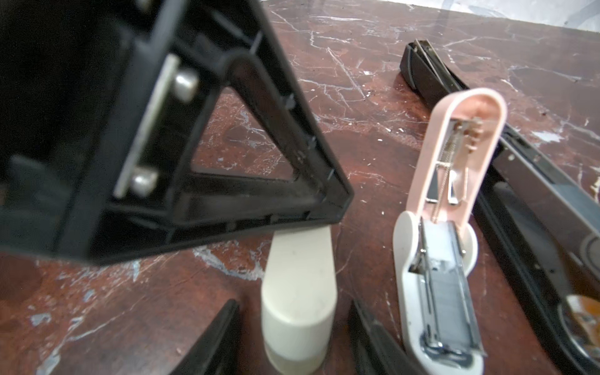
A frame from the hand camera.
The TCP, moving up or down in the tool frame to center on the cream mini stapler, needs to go 1 inch up.
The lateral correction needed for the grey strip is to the right.
